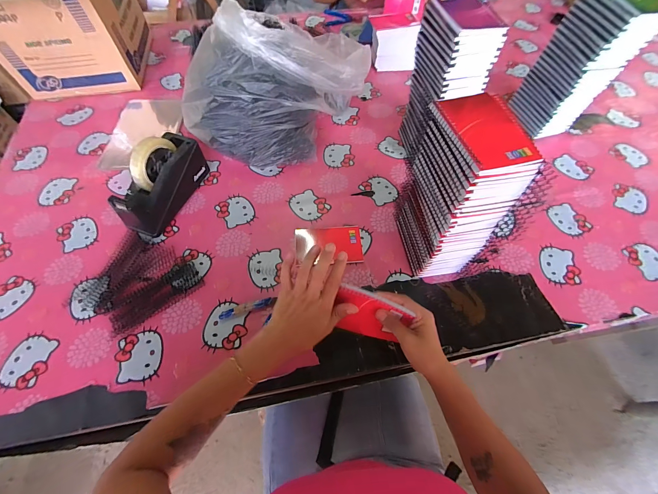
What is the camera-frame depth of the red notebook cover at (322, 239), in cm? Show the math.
Opposite edges: (295, 247), (361, 244)
True size parallel to the image plane ≈ 13.5 cm
Apparent size = √((361 − 295)² + (247 − 244)²) = 66 px
Focal length ≈ 290 px
Distance = focal length × true size ÷ apparent size = 290 × 13.5 ÷ 66 = 59.3 cm
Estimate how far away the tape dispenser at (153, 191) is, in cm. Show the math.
Opposite edges: (194, 139), (126, 227)
True size parallel to the image plane ≈ 22.1 cm
Apparent size = √((194 − 126)² + (227 − 139)²) = 111 px
Distance = focal length × true size ÷ apparent size = 290 × 22.1 ÷ 111 = 57.7 cm
